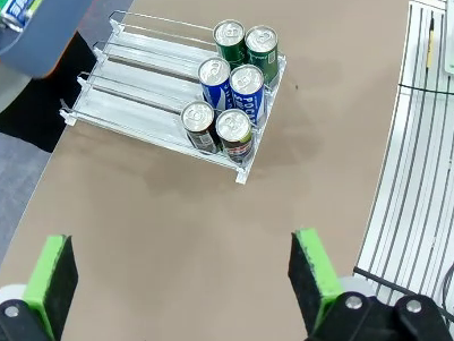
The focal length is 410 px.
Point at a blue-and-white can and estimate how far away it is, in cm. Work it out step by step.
Pixel: (246, 81)
Endpoints: (233, 96), (264, 94)
Size in the image = √((264 - 233)² + (96 - 94)²) = 31 px
Physical size ≈ 4.7 cm
Depth = focal length · physical size / size in the image = 410 · 4.7 / 31 = 62.2 cm
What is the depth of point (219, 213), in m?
0.67
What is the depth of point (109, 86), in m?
0.81
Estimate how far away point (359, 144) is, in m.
0.67
